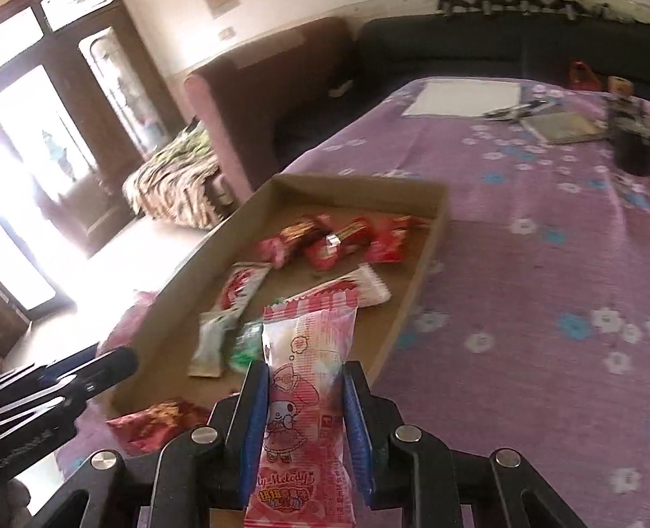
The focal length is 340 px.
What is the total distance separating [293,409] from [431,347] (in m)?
0.14

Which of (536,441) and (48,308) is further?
(48,308)

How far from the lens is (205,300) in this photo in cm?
31.2

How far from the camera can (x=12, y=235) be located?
1.61 m

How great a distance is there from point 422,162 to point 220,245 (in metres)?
0.25

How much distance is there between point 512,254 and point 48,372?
1.153 ft

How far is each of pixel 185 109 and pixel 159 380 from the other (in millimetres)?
3377

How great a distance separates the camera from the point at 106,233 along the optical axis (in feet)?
8.54

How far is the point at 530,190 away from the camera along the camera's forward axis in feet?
0.97

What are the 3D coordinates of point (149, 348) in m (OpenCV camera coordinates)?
(-0.159, 0.076, 0.272)

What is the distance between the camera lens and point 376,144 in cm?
44.6

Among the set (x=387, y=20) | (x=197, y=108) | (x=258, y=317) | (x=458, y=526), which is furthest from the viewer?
(x=387, y=20)

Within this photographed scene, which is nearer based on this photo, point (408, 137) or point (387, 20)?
point (408, 137)

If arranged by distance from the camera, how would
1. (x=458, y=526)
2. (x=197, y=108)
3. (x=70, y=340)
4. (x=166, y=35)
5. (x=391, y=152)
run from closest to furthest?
(x=458, y=526) → (x=391, y=152) → (x=197, y=108) → (x=70, y=340) → (x=166, y=35)

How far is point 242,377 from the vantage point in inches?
9.19

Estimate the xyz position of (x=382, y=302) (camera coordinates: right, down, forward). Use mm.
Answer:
(42, 28, 244)

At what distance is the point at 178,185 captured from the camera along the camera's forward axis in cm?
177.3

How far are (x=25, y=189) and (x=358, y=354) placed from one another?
304.5 cm

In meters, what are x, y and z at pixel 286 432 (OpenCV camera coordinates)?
(-0.012, 0.056, 0.103)

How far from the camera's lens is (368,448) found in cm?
7.2

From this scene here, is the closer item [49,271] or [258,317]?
[258,317]

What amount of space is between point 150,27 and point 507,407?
140.09 inches

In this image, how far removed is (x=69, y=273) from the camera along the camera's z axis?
2.25m
